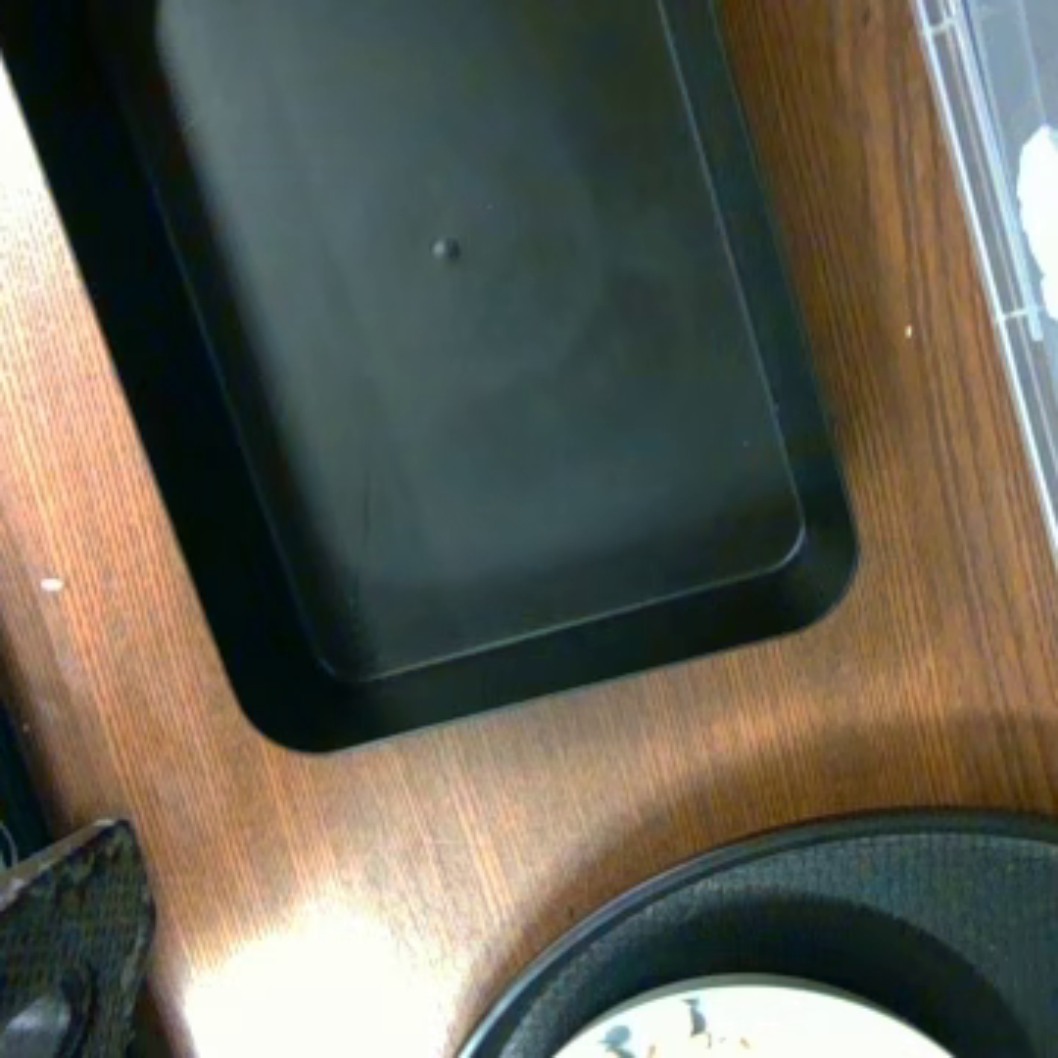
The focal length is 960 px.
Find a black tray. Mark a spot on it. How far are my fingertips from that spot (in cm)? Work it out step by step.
Where the fingertips would meet: pixel (610, 868), depth ~ 9.5 cm
Black tray: pixel (412, 204), depth ~ 29.5 cm
Forward = object depth - fingertip depth = 29.5 - 9.5 = 20.0 cm
Right of the fingertips ~ -6.3 cm
Down from the fingertips ~ -13.5 cm
Total distance = sqrt(forward**2 + right**2 + down**2) = sqrt(20.0**2 + (-6.3)**2 + (-13.5)**2) = 24.9 cm
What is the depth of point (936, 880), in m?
0.317
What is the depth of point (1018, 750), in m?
0.312
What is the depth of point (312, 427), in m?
0.309
